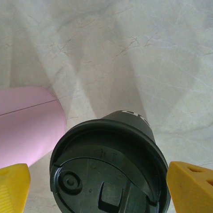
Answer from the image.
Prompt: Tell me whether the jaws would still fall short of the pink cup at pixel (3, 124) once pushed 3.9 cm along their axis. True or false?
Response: True.

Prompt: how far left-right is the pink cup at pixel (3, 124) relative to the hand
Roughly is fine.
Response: Left by 8 cm.

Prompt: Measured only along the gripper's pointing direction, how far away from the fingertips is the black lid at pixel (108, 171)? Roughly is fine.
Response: Approximately 1 cm.

